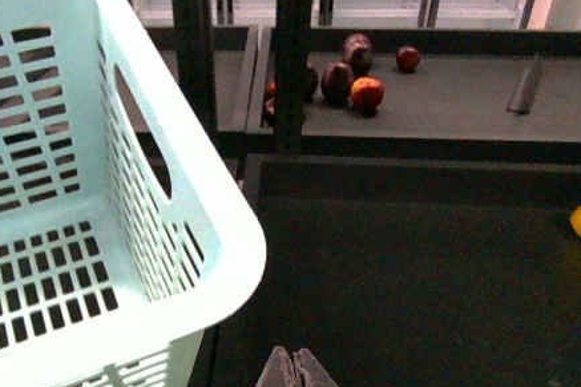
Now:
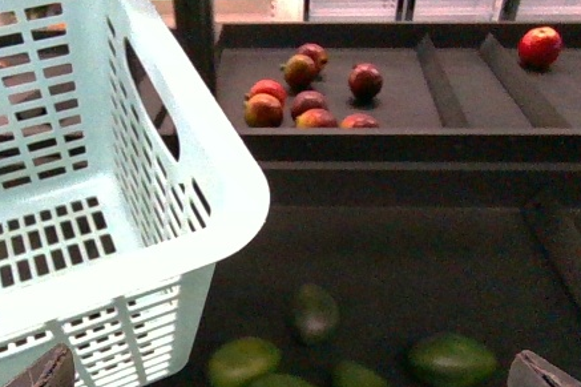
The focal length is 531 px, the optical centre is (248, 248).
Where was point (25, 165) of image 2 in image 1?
[15, 189]
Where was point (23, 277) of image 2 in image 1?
[12, 306]
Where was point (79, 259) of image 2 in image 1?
[70, 288]
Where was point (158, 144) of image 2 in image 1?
[150, 178]
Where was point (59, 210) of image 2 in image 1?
[50, 235]
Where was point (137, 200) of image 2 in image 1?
[130, 228]
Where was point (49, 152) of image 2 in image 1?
[40, 175]
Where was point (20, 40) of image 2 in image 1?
[7, 63]
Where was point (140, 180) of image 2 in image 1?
[132, 209]
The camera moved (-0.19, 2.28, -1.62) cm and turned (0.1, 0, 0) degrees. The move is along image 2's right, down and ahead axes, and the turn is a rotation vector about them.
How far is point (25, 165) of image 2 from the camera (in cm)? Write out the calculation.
Match in image 1: (15, 189)
Lens distortion: small
Corrected for the turn = (15, 189) rotated by (-0.1, 0, 0) degrees = (15, 190)
Disparity in y = 190 - 165 = 25 px
Pixels from centre = 190 - 248 = -58 px
Depth = (focal length * move down - pixels from centre * move ahead) / disparity = (531 * 2.28 - (-58) * (-1.62)) / 25 = (1210.68 - 93.96) / 25 = 1116.72 / 25 = 44.7 cm
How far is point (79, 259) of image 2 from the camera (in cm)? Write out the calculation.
Match in image 1: (70, 288)
Lens distortion: small
Corrected for the turn = (70, 288) rotated by (-0.1, 0, 0) degrees = (70, 289)
Disparity in y = 289 - 259 = 30 px
Pixels from centre = 289 - 248 = 41 px
Depth = (focal length * move down - pixels from centre * move ahead) / disparity = (531 * 2.28 - 41 * (-1.62)) / 30 = (1210.68 - (-66.42)) / 30 = 1277.1 / 30 = 42.6 cm
